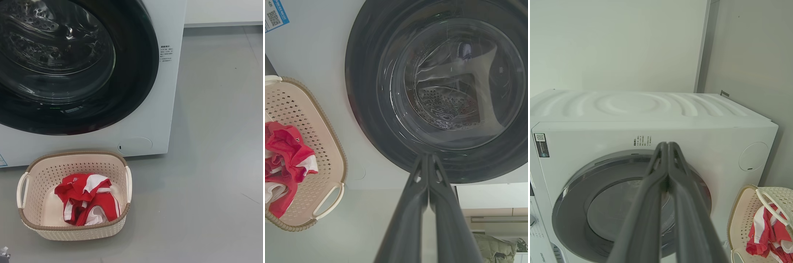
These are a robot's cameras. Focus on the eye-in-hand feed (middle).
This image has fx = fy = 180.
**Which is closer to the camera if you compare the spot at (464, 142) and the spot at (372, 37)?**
the spot at (372, 37)

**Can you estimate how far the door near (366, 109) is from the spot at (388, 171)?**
around 22 cm

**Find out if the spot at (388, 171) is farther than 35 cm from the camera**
yes

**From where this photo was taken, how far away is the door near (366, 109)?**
around 41 cm

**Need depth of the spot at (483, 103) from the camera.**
around 40 cm

